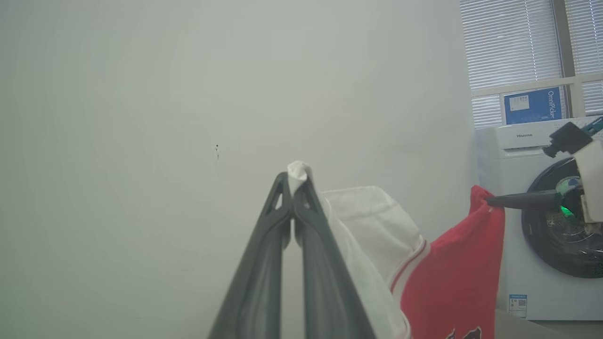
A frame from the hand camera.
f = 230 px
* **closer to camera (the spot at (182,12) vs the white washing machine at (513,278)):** the spot at (182,12)
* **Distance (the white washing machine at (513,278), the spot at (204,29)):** 1.51 meters
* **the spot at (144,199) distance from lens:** 0.48 meters
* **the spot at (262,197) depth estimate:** 0.59 meters
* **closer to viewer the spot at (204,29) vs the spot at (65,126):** the spot at (65,126)
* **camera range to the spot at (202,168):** 0.54 meters
